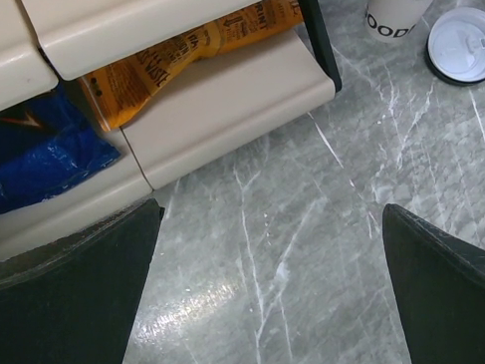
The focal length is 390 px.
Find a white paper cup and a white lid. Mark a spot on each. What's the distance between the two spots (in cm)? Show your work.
White paper cup: pixel (397, 5), depth ~ 43.6 cm
White lid: pixel (466, 43), depth ~ 48.3 cm
Offset across the image ~ 10.3 cm
Depth offset = 48.3 - 43.6 = 4.7 cm
Total distance = sqrt(offset across the image**2 + depth offset**2) = sqrt(10.3**2 + 4.7**2) = 11.3 cm
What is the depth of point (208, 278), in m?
0.386
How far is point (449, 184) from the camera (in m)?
0.438
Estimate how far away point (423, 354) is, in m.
0.105
